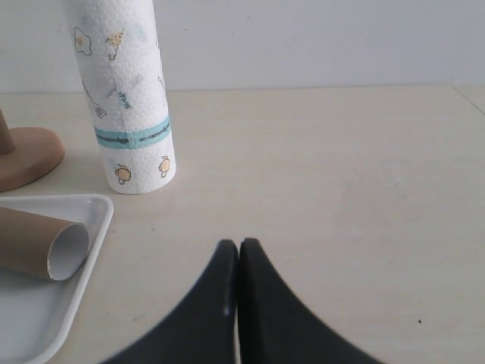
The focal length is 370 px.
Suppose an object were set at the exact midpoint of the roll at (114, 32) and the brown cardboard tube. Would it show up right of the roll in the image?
no
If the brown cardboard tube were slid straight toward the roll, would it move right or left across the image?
right
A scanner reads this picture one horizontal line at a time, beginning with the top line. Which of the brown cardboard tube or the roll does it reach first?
the roll
